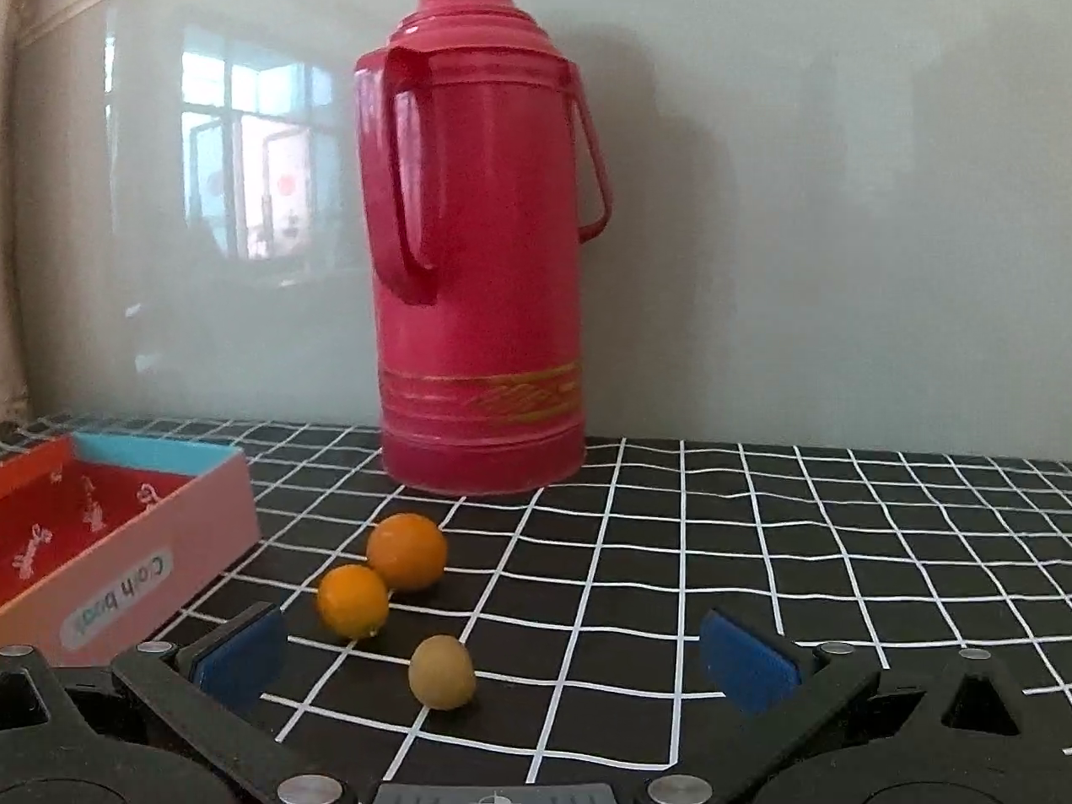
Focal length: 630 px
Q1. Disregarding distance from the camera, which is smaller: the tall red thermos or the small tan fruit near (441, 672)?
A1. small tan fruit

Q2. Would getting the black checked cloth near (833, 550) to the small tan fruit near (441, 672) involve moving it closer to the camera or farther from the camera?
A2. closer

Q3. The small tan fruit near (441, 672) stays where it is. Does the black checked cloth near (833, 550) need to be moved left or right to reach it?
A3. left

Q4. Depth from the camera, the tall red thermos as reference: is the small tan fruit near (441, 672) closer or farther?
A4. closer

Q5. The small tan fruit near (441, 672) stays where it is. Does the tall red thermos need to move up or down in the image to get there?
A5. down

Q6. When the tall red thermos is moved to the black checked cloth near (833, 550), is the motion up or down in the image?
A6. down

Q7. Where is the tall red thermos relative to the black checked cloth near (833, 550) in the image, left or right?
A7. left

